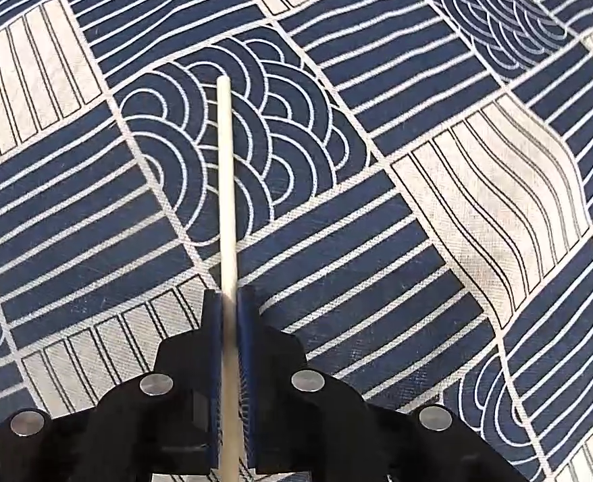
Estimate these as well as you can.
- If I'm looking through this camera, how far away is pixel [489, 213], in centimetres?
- 14.6 centimetres.
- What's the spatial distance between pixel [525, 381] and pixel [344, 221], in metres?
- 0.094 metres.
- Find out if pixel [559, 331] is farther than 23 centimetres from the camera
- No.
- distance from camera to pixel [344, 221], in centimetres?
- 14.0 centimetres.
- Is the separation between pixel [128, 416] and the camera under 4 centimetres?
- No.
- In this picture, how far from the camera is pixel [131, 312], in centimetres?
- 12.8 centimetres.
